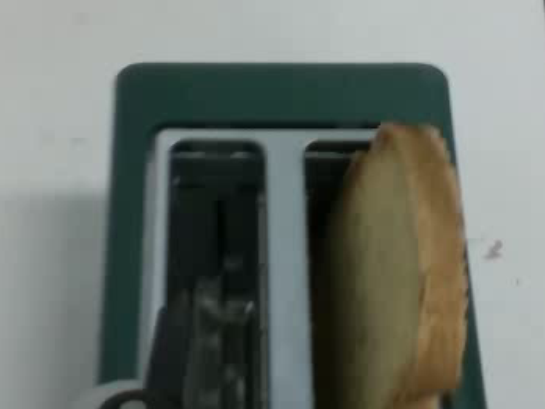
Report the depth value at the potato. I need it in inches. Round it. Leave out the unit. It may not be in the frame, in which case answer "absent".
absent
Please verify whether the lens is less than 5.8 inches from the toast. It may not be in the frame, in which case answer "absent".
no
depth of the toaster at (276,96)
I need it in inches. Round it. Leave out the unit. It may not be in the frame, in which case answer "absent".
14
